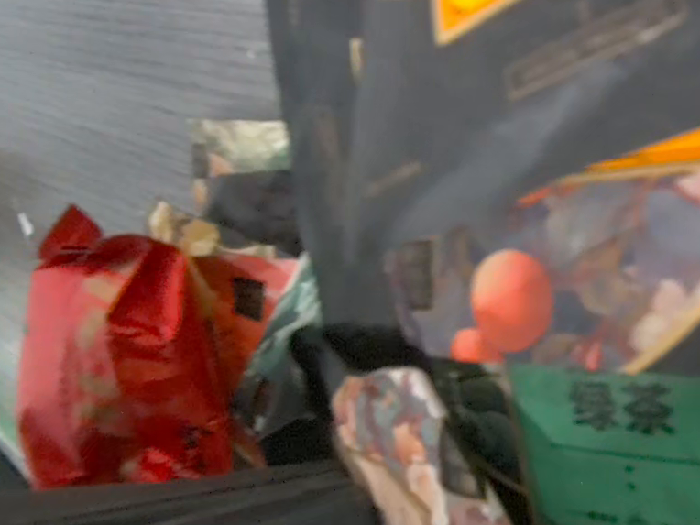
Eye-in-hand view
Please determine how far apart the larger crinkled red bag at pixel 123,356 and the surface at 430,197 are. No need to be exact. It comes to 8 centimetres.
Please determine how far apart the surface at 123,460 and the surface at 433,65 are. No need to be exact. It comes to 11 centimetres.
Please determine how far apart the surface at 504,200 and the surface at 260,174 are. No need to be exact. It comes to 9 centimetres.
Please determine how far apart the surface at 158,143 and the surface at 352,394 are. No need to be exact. It comes to 12 centimetres.
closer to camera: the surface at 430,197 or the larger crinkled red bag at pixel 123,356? The surface at 430,197 is nearer.
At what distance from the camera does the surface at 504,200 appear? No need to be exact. The depth is 7 centimetres.
